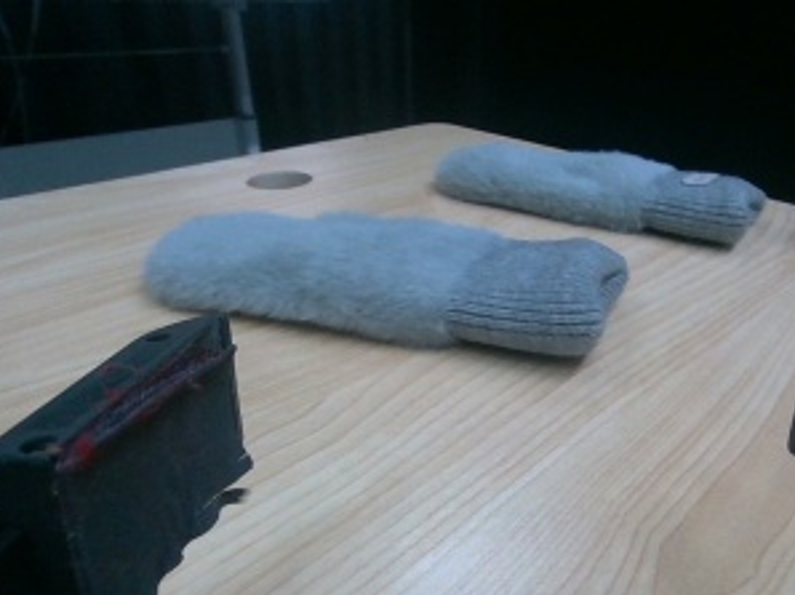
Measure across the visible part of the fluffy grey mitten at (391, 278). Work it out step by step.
Actual size ~ 21.0 cm
Endpoints: (155, 248), (610, 307)
Size in pixels = sqrt((610 - 155)**2 + (307 - 248)**2) = 459 px
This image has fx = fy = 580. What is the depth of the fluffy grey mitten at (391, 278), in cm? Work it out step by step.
Depth = focal length * actual size / size in pixels = 580 * 21.0 / 459 = 26.5 cm
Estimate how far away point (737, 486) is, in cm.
18.0
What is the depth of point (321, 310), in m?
0.251
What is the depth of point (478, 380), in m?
0.227
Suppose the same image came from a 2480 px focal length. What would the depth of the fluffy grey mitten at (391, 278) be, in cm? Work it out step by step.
Depth = focal length * actual size / size in pixels = 2480 * 21.0 / 459 = 113.5 cm
